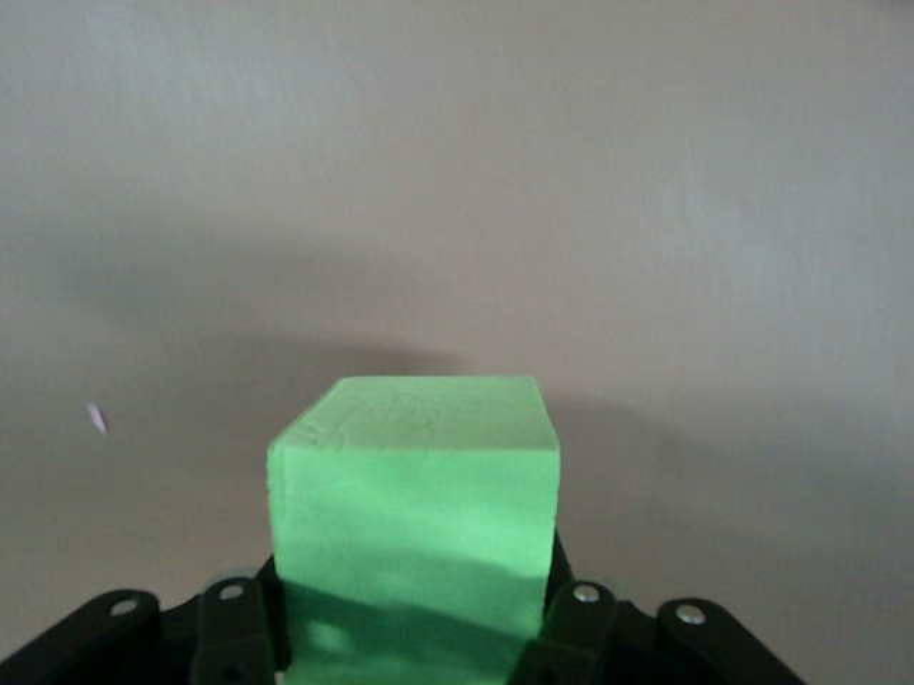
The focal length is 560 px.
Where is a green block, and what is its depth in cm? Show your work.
Location: (414, 485)
Edges: (273, 530), (553, 530)
Apparent size = 553 − 273 = 280 px
Physical size ≈ 5.4 cm
Depth = focal length × physical size / apparent size = 560 × 5.4 / 280 = 10.8 cm
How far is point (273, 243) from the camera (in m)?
0.226
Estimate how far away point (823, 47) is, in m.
0.201
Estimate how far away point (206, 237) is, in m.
0.227
